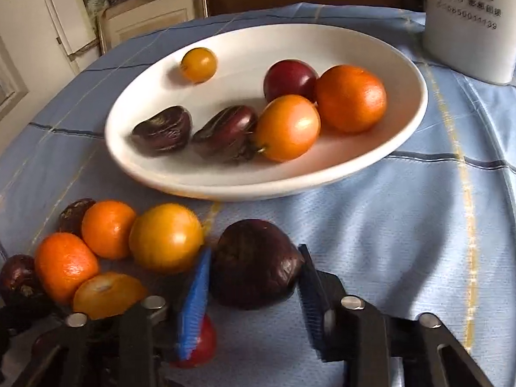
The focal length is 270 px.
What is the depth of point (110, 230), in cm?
12.7
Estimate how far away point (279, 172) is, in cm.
15.5
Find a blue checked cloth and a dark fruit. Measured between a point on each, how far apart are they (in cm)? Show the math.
Blue checked cloth: at (474, 225), depth ≈ 11.6 cm
Dark fruit: at (256, 262), depth ≈ 10.5 cm
Gap in the image plane ≈ 12.9 cm
Depth gap = 11.6 - 10.5 = 1.1 cm
Straight-line distance = √(gap in the image plane² + depth gap²) = √(12.9² + 1.1²) = 12.9 cm
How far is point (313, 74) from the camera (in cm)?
17.0
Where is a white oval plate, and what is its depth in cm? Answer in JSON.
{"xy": [246, 53], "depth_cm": 27.5}
